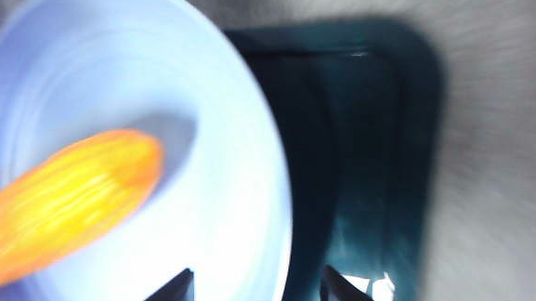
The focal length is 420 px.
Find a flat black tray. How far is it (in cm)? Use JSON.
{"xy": [360, 144], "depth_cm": 16.3}
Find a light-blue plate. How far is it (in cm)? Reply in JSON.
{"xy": [222, 144], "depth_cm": 18.4}
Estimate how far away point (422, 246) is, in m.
0.158
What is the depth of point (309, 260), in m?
0.177
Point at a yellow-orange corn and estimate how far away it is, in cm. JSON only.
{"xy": [55, 203], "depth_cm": 17.8}
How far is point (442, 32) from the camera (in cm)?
15.1
